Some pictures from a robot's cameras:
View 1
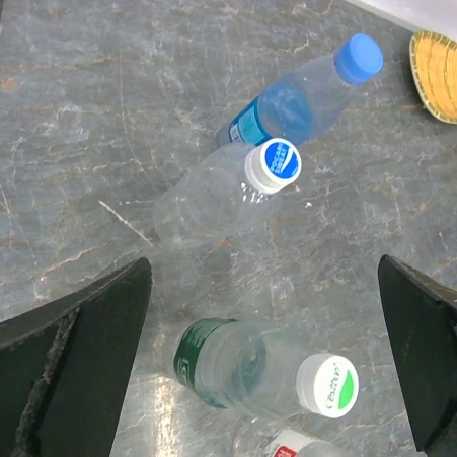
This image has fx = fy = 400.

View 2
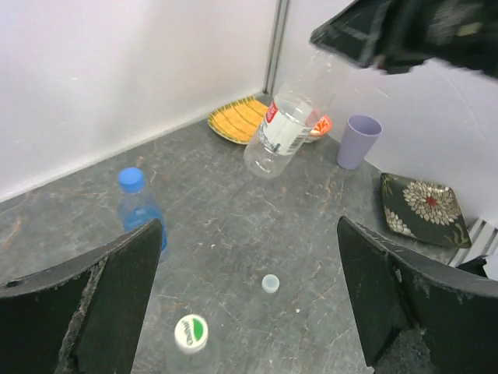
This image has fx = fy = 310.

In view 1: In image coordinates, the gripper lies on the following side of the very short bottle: left.
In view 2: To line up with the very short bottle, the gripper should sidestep left.
